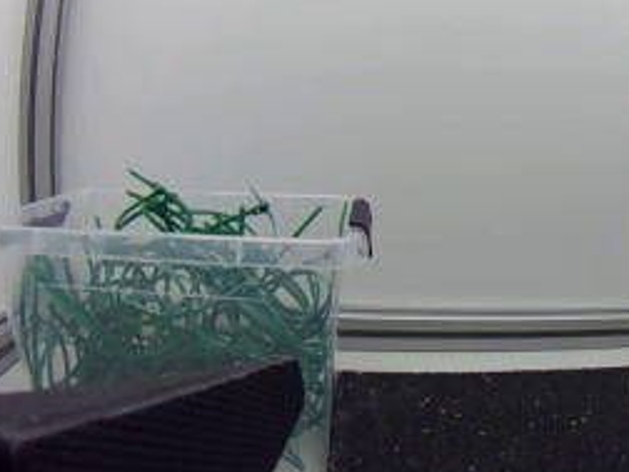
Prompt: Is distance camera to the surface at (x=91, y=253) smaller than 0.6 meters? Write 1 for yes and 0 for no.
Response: 1

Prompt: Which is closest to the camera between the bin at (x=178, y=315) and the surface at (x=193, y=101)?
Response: the bin at (x=178, y=315)

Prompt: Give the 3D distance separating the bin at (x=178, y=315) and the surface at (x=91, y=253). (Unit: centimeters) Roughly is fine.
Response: about 7 centimeters

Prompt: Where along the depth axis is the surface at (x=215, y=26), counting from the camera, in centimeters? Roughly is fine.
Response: about 59 centimeters

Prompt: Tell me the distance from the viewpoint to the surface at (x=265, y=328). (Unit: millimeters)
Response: about 348 millimeters

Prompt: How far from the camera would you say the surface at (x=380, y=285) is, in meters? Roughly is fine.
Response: about 0.64 meters

